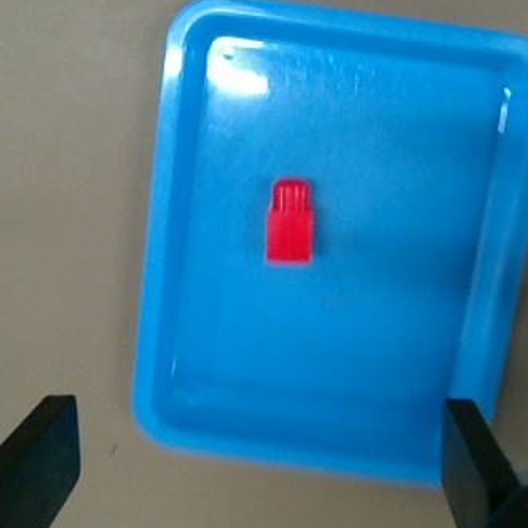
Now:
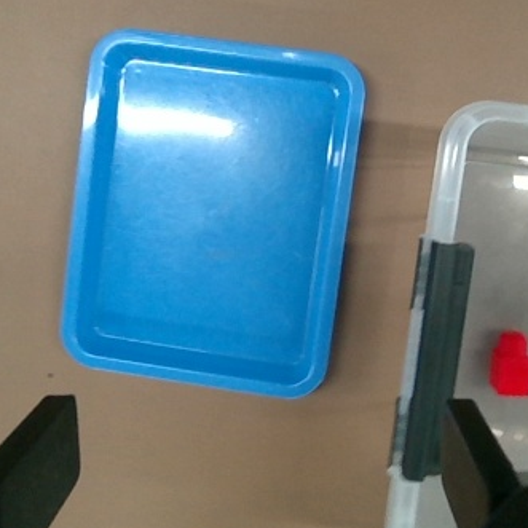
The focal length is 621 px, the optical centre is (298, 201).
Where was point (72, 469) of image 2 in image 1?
on the gripper
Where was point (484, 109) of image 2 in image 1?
out of view
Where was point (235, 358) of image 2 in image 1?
[357, 430]
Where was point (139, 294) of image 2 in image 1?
[231, 350]
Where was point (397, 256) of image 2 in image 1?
out of view
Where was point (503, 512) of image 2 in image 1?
on the gripper
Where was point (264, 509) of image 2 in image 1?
out of view
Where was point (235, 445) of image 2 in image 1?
out of view
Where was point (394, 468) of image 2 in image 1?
out of view
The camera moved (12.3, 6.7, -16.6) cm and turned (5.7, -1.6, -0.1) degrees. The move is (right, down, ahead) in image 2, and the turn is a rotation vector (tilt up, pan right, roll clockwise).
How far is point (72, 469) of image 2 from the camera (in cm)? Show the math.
Same point in image 1: it moves with the camera, so can't triangulate
Depth: about 14.9 cm
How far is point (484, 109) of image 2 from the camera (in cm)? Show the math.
Same point in image 1: out of view, so can't triangulate
Depth: about 44.0 cm
